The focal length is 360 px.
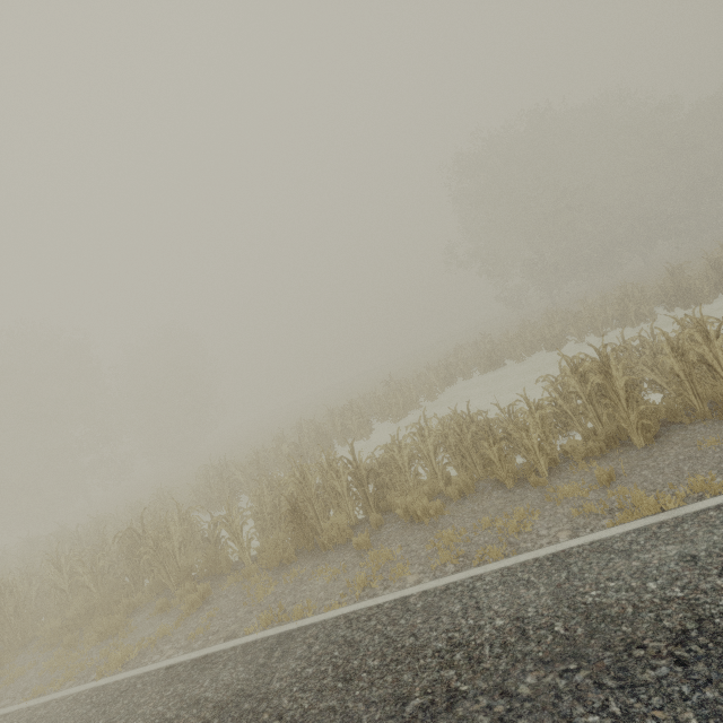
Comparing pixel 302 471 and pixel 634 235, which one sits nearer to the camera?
pixel 302 471

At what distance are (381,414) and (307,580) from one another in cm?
1258

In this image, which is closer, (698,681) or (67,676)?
(698,681)

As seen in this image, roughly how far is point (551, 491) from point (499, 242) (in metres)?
34.3

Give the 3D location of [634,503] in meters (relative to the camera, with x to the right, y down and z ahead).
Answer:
(3.89, 2.02, 5.15)

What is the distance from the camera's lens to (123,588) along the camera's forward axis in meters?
9.95

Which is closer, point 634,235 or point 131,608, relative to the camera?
point 131,608

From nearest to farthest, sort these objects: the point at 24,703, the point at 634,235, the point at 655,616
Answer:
the point at 655,616, the point at 24,703, the point at 634,235

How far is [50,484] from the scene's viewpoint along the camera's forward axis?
33.2 metres

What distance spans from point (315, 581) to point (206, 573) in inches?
162

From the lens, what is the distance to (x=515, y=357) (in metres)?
19.7

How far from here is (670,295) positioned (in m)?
15.7

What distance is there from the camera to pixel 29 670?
26.8 ft

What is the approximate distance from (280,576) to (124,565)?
5709 mm

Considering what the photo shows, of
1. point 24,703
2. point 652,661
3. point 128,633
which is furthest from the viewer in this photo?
point 128,633

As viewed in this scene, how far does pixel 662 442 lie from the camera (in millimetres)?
6445

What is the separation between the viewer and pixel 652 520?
460 cm

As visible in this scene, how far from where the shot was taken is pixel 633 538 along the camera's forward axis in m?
4.43

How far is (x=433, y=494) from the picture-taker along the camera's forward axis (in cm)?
813

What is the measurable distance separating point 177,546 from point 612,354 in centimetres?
1090
